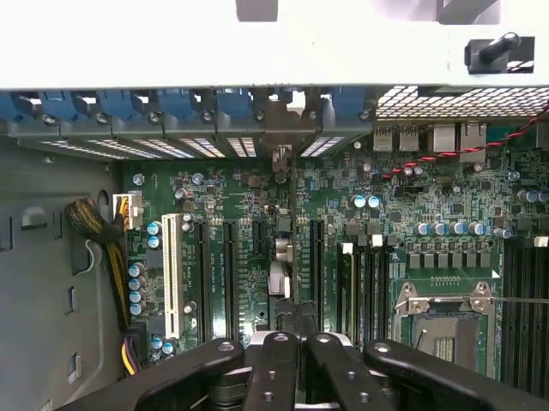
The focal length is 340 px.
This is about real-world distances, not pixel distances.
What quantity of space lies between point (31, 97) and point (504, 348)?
1.066 feet

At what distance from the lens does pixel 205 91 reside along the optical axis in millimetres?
126

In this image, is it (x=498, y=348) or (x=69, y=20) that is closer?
(x=69, y=20)

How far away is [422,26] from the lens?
90mm

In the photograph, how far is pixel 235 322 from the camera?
243mm

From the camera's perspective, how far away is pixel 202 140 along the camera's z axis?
0.497ft

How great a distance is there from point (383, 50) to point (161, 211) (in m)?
0.19

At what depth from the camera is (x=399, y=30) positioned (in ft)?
0.29

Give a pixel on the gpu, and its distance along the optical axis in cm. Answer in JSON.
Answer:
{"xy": [286, 257], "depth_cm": 18.5}

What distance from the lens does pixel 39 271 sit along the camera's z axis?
15.9 cm

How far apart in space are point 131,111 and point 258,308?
0.17 meters

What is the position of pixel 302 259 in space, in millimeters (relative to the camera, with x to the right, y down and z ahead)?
(20, 36, 241)

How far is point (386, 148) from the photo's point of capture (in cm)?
22.4

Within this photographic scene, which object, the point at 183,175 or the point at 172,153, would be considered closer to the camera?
the point at 172,153

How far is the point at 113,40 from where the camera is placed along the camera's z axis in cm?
8.7

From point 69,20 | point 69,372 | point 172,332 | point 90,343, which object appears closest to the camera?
point 69,20

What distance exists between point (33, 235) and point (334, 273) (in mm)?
182

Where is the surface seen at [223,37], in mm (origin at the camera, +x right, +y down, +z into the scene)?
(-13, -45, 88)

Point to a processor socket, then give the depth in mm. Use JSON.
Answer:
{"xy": [446, 316], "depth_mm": 246}
